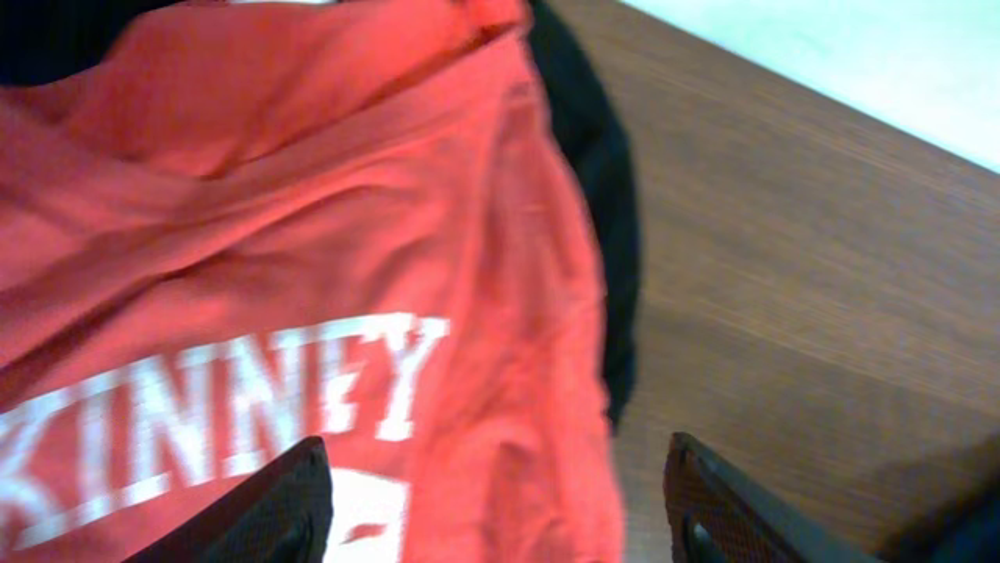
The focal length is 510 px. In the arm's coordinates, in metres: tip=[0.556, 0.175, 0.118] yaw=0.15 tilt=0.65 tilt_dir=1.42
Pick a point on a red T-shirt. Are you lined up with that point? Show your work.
Red T-shirt: pixel (300, 265)
Where the gripper would land if lowered straight down: (440, 414)
Error right in the image ≈ -0.050 m
Error up in the image ≈ 0.049 m
Image right, in the arm's axes = (cos(yaw), sin(yaw)) = (cos(0.15), sin(0.15)) = (0.989, 0.149)
Image up, in the arm's axes = (-sin(yaw), cos(yaw)) = (-0.149, 0.989)
Move = error right * image right + error up * image up = -0.050 * (0.989, 0.149) + 0.049 * (-0.149, 0.989) = (-0.057, 0.041) m
New position = tip + move = (0.556, 0.175) + (-0.057, 0.041) = (0.499, 0.216) m
Distance to move = sqrt((-0.057)^2 + 0.041^2) = 0.070 m
Lined up (within 0.02 m)? 0.070 >= 0.02, so no
